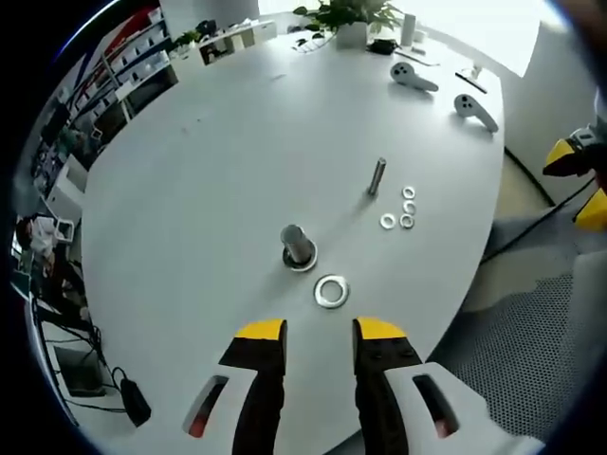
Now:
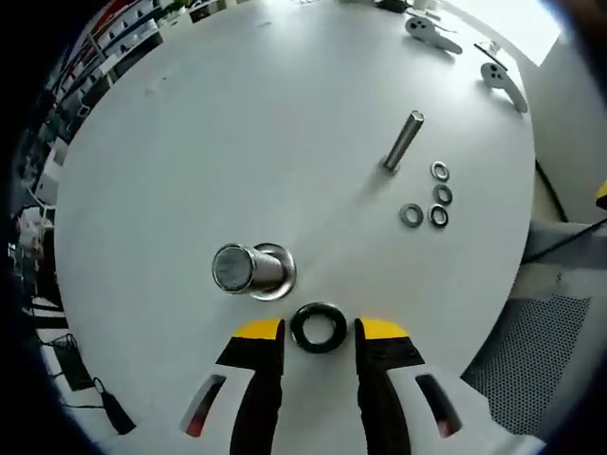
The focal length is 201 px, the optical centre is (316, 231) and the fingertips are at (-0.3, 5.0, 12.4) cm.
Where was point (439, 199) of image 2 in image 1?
[408, 211]
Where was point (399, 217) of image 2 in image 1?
[378, 225]
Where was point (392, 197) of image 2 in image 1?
[373, 213]
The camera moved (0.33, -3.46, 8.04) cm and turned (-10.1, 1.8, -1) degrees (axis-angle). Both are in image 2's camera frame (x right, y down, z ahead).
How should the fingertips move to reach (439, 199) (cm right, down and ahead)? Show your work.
In image 1: (408, 211)
Lens distortion: too large to triangulate
Depth ≈ 14.2 cm
Right of the camera ≈ 10.1 cm
Down from the camera ≈ -2.6 cm
From the fingertips = (right, down, depth) - fingertips = (10.1, -2.6, 14.2) - (-0.3, 5.0, 12.4) = (10.4, -7.6, 1.8) cm
If I closed now, would that point be between the fingertips? no
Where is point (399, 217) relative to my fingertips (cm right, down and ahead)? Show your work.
In image 1: (378, 225)
Lens distortion: small
Corrected for the turn = (378, 225) rotated by (10.1, -1.8, 1) degrees = (373, 190)
Parallax in y = 190 - 217 = -27 px
Pixels from centre = 190 - 231 = -41 px
Depth = (focal length * move down - pixels from centre * move ahead) / parallax = (201 * (-3.46) - (-41) * 8.04) / (-27) = (-695.46 - (-329.64)) / (-27) = -365.82 / (-27) = 13.5 cm
Right of the camera ≈ 5.9 cm
Down from the camera ≈ -1.0 cm
From the fingertips = (right, down, depth) - fingertips = (5.9, -1.0, 13.5) - (-0.3, 5.0, 12.4) = (6.2, -6.0, 1.1) cm
If I closed now, would that point be between the fingertips? no
